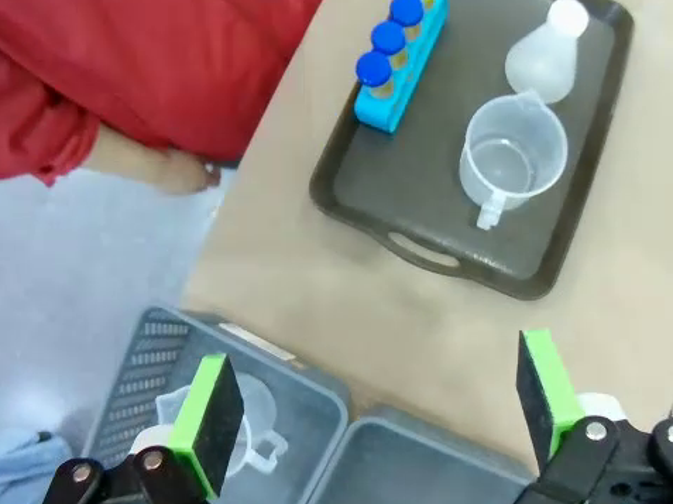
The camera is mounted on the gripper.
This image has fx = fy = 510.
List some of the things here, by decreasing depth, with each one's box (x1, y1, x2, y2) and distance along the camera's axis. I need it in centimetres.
- clear plastic measuring cup: [460, 92, 567, 230], 55.6 cm
- white plastic container: [151, 373, 288, 479], 47.9 cm

